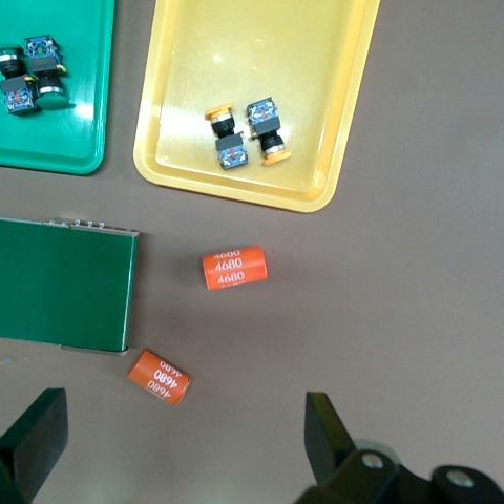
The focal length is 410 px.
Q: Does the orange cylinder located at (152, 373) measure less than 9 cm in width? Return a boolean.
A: true
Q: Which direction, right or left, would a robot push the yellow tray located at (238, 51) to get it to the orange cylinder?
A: left
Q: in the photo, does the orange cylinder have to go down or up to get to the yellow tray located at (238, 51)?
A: up
